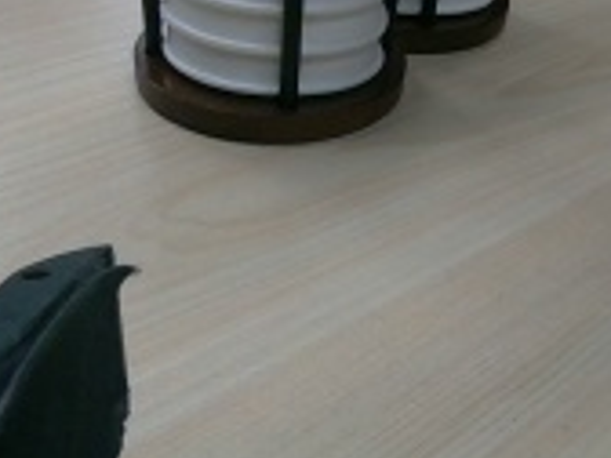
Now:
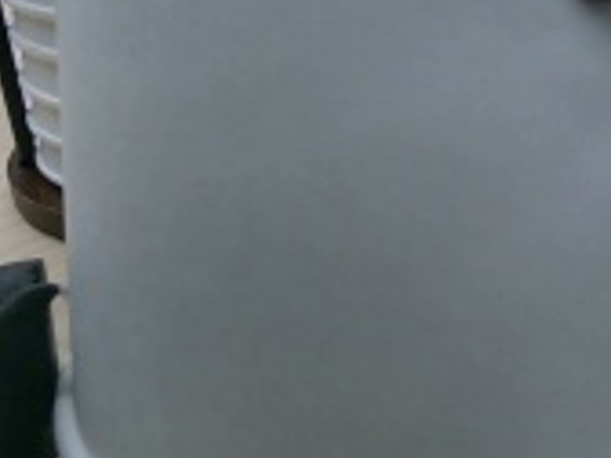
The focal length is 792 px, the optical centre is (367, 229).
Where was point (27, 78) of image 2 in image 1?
out of view
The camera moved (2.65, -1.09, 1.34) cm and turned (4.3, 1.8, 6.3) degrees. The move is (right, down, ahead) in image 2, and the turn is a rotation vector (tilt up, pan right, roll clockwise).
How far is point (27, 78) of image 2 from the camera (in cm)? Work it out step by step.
Same point in image 1: out of view, so can't triangulate
Depth ≈ 25.9 cm
